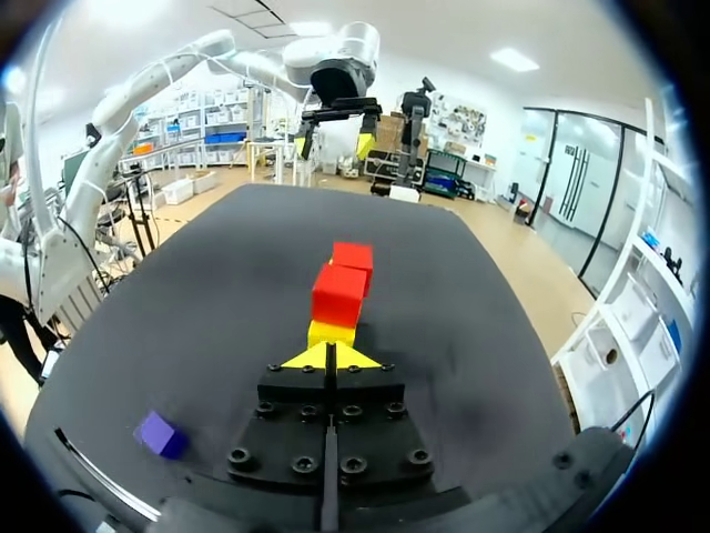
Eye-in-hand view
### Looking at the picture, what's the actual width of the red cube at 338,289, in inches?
1.2 inches

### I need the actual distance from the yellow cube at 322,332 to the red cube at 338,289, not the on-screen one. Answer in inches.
1.4 inches

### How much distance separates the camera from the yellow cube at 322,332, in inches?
6.1 inches

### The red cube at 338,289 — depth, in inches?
5.6 inches

